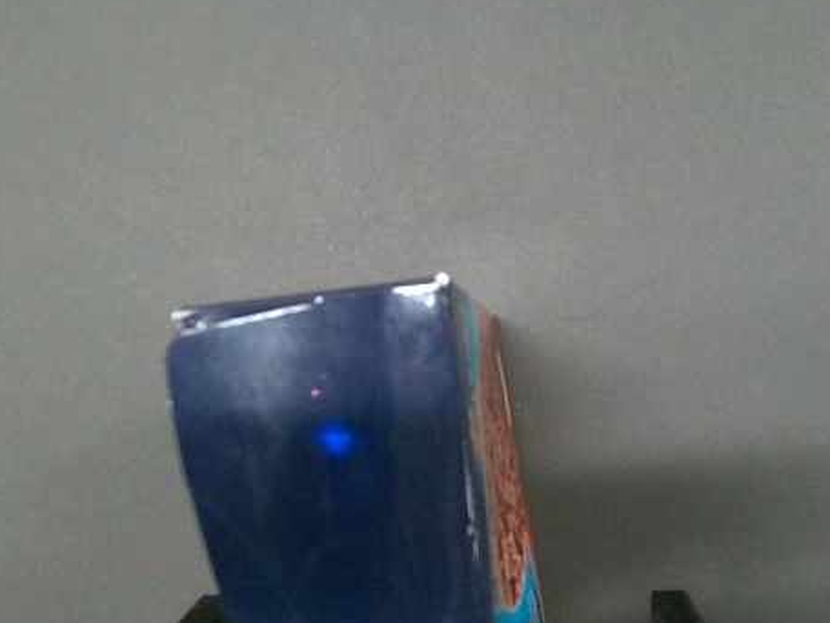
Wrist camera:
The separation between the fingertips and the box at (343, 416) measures 0.084 meters.
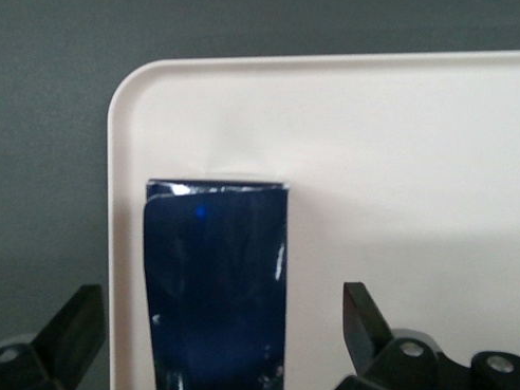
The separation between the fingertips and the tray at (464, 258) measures 0.131 meters.
